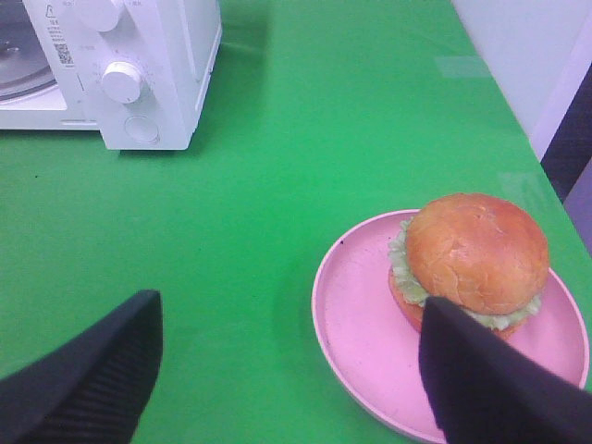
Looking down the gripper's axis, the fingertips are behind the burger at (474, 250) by eighteen centimetres.
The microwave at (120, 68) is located thirty-nine centimetres from the end effector's fingertips.
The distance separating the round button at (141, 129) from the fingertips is forty-three centimetres.
